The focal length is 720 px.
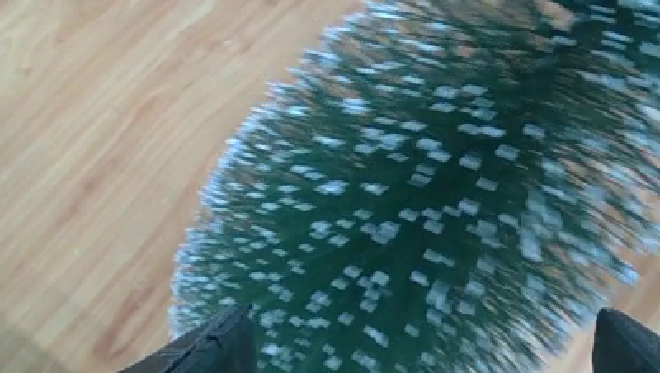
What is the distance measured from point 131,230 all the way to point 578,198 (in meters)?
0.374

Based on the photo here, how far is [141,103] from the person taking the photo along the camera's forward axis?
0.504 metres

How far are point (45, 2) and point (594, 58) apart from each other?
0.476 metres

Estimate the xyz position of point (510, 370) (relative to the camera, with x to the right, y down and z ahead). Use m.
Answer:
(0.042, 0.043, 0.161)

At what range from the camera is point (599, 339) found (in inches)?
5.32

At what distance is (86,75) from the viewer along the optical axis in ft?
1.685

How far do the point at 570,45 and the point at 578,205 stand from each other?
34mm

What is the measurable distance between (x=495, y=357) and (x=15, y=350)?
0.378m

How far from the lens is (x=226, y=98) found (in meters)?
0.501

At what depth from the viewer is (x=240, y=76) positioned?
1.657 ft

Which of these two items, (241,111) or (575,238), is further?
(241,111)

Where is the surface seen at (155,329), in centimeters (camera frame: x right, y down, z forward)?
(-10.6, 8.9, 45.3)

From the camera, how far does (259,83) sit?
0.502 m

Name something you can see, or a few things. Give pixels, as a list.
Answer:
- tree [476, 165]

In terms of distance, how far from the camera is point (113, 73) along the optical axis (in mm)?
513

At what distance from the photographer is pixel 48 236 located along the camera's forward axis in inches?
18.82
